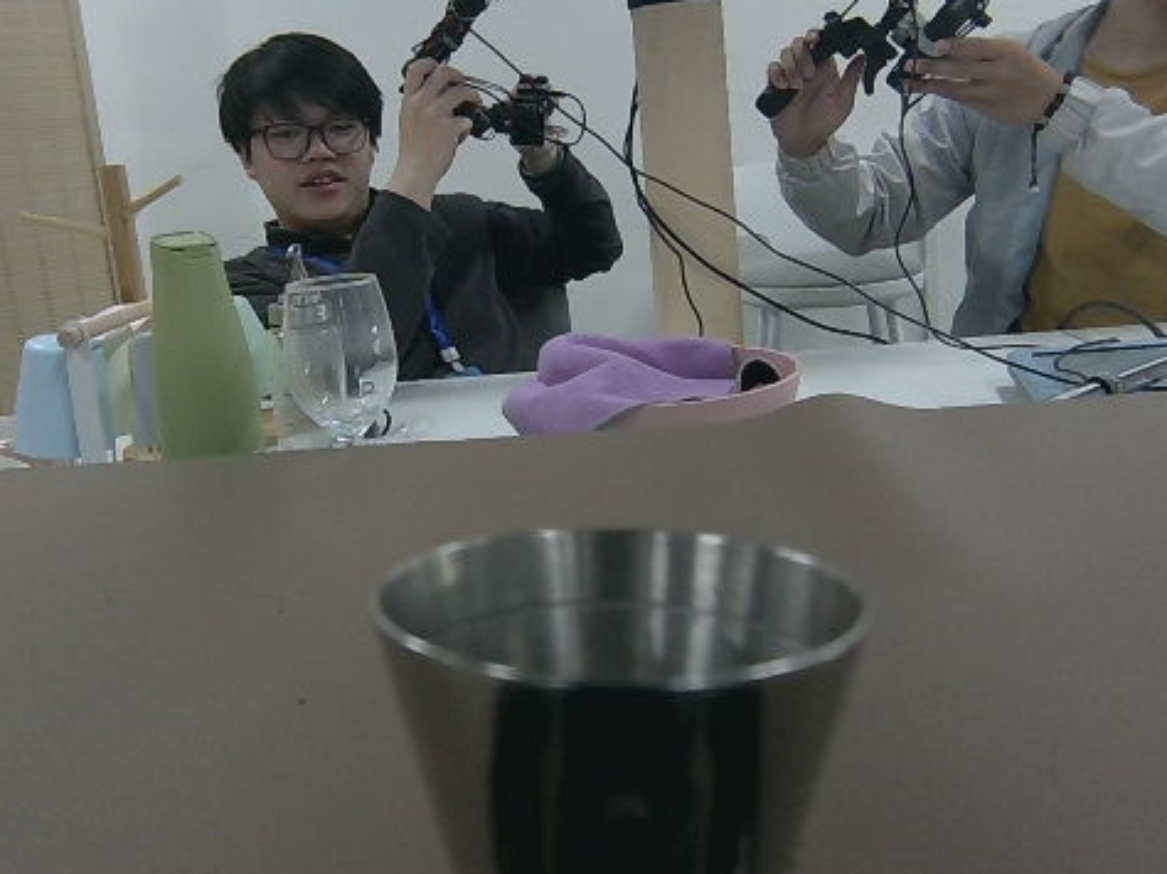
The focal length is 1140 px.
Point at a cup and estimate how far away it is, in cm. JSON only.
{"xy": [621, 695], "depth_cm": 18.2}
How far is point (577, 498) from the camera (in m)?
0.55
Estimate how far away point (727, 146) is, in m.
1.20
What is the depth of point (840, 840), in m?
0.28
